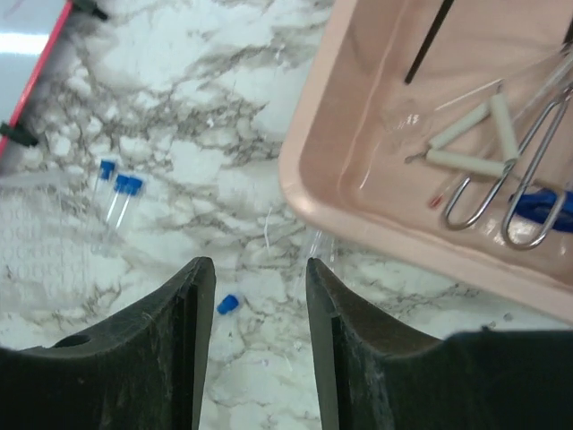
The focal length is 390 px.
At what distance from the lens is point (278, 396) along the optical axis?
33.2cm

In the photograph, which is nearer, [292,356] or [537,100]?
[537,100]

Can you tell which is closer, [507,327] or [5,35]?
[507,327]

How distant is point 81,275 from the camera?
38.6 centimetres

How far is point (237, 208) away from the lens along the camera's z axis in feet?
1.155

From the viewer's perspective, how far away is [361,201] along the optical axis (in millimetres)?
324

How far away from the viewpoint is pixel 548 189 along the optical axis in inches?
10.04

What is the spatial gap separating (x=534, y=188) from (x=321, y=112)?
16.7 cm

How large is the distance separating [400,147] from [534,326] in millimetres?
167

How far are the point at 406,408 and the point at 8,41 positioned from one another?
46.7cm

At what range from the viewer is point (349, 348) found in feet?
0.237

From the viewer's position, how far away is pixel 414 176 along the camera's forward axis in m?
0.315

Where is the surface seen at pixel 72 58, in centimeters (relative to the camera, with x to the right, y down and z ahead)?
(-23.1, -16.8, 40.7)

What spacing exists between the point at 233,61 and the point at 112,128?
0.142 meters

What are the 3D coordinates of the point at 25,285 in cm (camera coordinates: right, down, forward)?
(-27.9, 7.5, 40.1)

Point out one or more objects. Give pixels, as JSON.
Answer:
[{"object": "pink tub", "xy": [321, 188]}]

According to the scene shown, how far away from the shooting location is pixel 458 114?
310mm

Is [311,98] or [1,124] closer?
[311,98]
